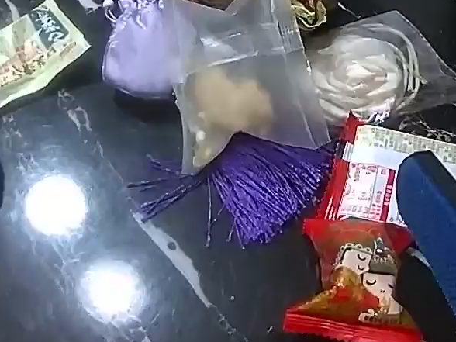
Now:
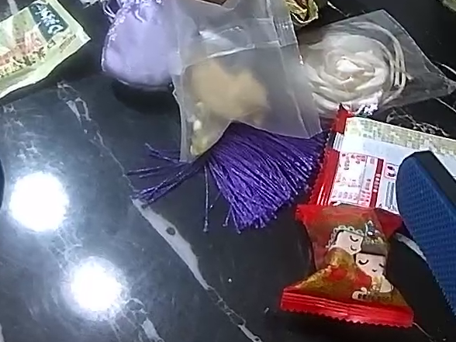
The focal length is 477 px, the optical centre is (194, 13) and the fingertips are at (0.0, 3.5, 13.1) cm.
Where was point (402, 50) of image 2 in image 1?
[416, 52]
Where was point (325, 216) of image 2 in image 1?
[332, 232]
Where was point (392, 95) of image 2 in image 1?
[406, 100]
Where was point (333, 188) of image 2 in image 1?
[342, 201]
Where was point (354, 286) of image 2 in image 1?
[361, 307]
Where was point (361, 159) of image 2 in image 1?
[372, 170]
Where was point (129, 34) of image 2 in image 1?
[130, 41]
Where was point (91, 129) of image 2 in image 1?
[92, 139]
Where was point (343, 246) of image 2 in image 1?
[350, 266]
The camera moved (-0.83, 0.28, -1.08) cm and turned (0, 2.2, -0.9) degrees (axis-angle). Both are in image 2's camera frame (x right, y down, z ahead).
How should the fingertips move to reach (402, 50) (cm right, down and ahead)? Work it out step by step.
Same point in image 1: (416, 52)
Lens distortion: too large to triangulate
Depth ≈ 28.4 cm
Right of the camera ≈ 13.4 cm
Down from the camera ≈ 2.4 cm
From the fingertips = (right, down, depth) - fingertips = (13.4, 2.4, 28.4) - (0.0, 3.5, 13.1) = (13.4, -1.1, 15.3) cm
Would closing now pinch that exact spot? no
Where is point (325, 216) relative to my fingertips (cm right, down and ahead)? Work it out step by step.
Same point in image 1: (332, 232)
Lens distortion: too large to triangulate
Depth ≈ 18.7 cm
Right of the camera ≈ 5.7 cm
Down from the camera ≈ 8.8 cm
From the fingertips = (right, down, depth) - fingertips = (5.7, 8.8, 18.7) - (0.0, 3.5, 13.1) = (5.7, 5.3, 5.6) cm
Would closing now pinch that exact spot? no
